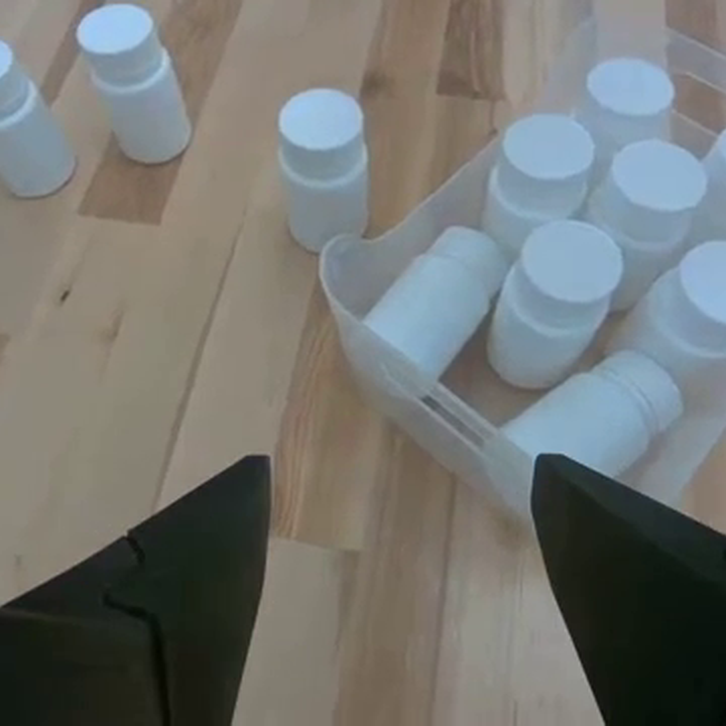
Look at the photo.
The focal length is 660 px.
If x runs from the photo's left edge rightward, is the bottle at (5, 113)'s x minus the white cap at (323, 119)'s x positive? Answer: No
Moving leftward in the image from the bottle at (5, 113), is the gripper heading toward or away from the white cap at (323, 119)? Answer: Away from
